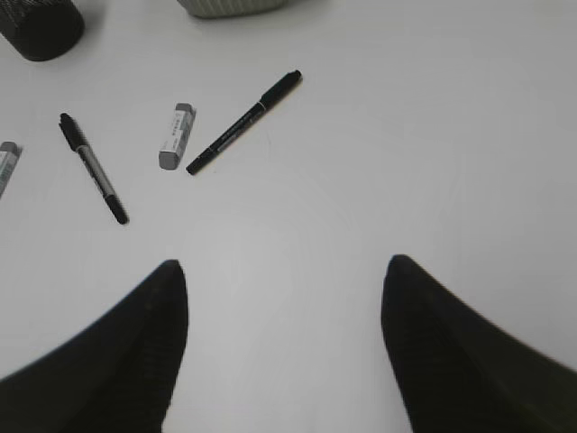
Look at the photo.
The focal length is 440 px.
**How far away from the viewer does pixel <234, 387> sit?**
From the lens, pixel <234, 387> is about 307 mm away.

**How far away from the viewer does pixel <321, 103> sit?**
From the lens, pixel <321, 103> is about 398 mm away.

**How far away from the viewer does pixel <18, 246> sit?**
From the lens, pixel <18, 246> is about 378 mm away.

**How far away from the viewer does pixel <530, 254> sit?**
From the lens, pixel <530, 254> is about 316 mm away.

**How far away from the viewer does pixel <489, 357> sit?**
From the lens, pixel <489, 357> is about 74 mm away.

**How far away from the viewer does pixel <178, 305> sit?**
From the lens, pixel <178, 305> is about 112 mm away.

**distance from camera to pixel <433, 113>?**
The camera sees pixel <433, 113> at a depth of 377 mm.

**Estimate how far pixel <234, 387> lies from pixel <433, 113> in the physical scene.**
In the real scene, pixel <433, 113> and pixel <234, 387> are separated by 267 mm, point to point.

